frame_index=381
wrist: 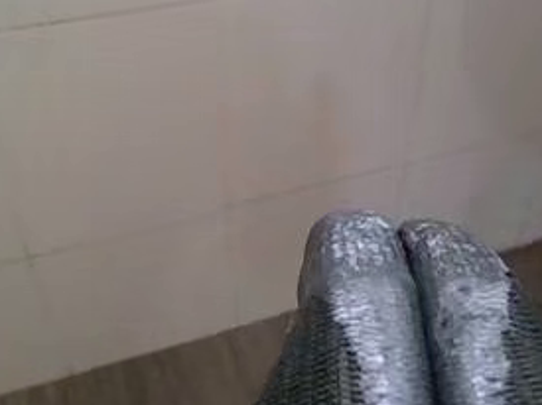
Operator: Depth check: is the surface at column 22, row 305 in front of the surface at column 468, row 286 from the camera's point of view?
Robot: no
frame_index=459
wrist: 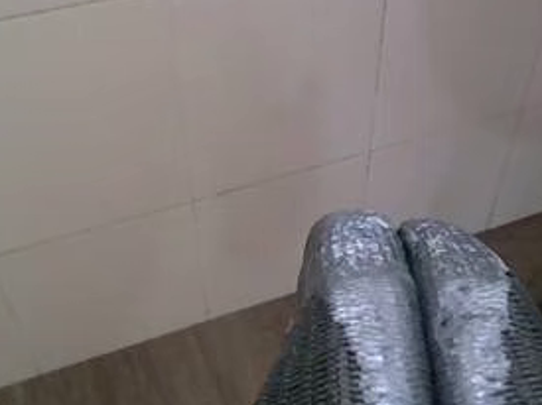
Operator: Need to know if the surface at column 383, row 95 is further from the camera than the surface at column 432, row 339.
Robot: yes
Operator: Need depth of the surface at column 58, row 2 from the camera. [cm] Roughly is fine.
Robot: The surface at column 58, row 2 appears at a camera distance of 59 centimetres.
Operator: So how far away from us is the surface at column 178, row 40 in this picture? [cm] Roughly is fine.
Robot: The surface at column 178, row 40 has a depth from the camera of 65 centimetres.
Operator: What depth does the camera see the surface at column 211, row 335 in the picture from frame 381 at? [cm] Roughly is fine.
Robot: The distance from the camera to the surface at column 211, row 335 in the picture from frame 381 is 94 centimetres.
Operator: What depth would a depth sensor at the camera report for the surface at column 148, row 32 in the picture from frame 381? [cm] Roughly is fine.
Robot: The camera's distance to the surface at column 148, row 32 in the picture from frame 381 comes out to 63 centimetres.
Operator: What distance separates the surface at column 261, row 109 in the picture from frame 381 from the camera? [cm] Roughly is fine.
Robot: The surface at column 261, row 109 in the picture from frame 381 lies at roughly 72 centimetres from the camera.
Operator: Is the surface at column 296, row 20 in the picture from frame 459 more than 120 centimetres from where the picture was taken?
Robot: no
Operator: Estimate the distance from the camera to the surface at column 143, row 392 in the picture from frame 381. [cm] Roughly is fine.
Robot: Looking through the camera, the surface at column 143, row 392 in the picture from frame 381 is about 89 centimetres away.
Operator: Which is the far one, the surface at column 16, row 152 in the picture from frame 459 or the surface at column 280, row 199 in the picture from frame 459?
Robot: Of the surface at column 16, row 152 in the picture from frame 459 and the surface at column 280, row 199 in the picture from frame 459, the more distant from the viewpoint is the surface at column 280, row 199 in the picture from frame 459.
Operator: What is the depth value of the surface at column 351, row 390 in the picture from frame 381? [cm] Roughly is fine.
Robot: The camera's distance to the surface at column 351, row 390 in the picture from frame 381 comes out to 6 centimetres.
